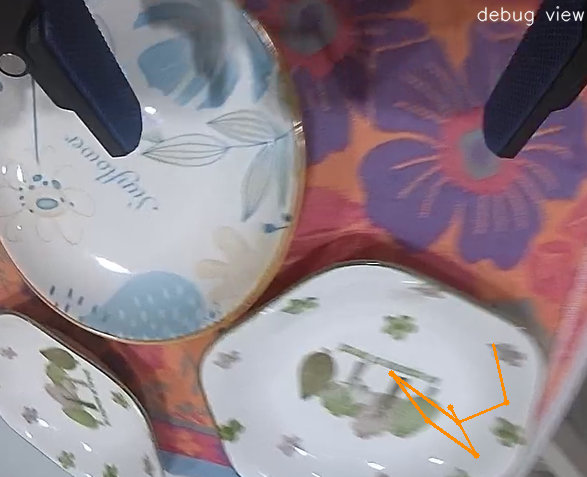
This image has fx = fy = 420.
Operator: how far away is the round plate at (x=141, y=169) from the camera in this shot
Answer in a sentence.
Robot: The round plate at (x=141, y=169) is at a depth of 20.3 cm.
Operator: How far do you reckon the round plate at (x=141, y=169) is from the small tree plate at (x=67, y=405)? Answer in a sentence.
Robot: As the crow flies, the round plate at (x=141, y=169) to the small tree plate at (x=67, y=405) is 23.1 cm.
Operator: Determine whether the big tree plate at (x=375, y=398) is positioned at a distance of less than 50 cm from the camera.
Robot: Yes.
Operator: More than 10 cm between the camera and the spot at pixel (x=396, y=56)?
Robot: Yes.
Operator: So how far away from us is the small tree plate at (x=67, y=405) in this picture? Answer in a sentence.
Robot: The camera is separated from the small tree plate at (x=67, y=405) by 29.7 cm.
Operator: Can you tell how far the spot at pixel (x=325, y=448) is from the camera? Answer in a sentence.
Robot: The range from the camera to the spot at pixel (x=325, y=448) is 25.0 cm.
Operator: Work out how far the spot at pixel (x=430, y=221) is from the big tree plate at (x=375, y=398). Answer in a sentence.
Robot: The real-world distance between the spot at pixel (x=430, y=221) and the big tree plate at (x=375, y=398) is approximately 11.2 cm.
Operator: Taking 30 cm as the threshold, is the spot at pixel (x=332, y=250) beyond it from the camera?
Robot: No.
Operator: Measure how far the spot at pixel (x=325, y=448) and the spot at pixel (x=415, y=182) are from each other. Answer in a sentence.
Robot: The real-world distance between the spot at pixel (x=325, y=448) and the spot at pixel (x=415, y=182) is approximately 18.1 cm.
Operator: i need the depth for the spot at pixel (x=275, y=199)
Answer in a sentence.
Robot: The image puts the spot at pixel (x=275, y=199) at a depth of 18.0 cm.
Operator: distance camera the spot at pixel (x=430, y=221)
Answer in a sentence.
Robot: The range from the camera to the spot at pixel (x=430, y=221) is 19.1 cm.
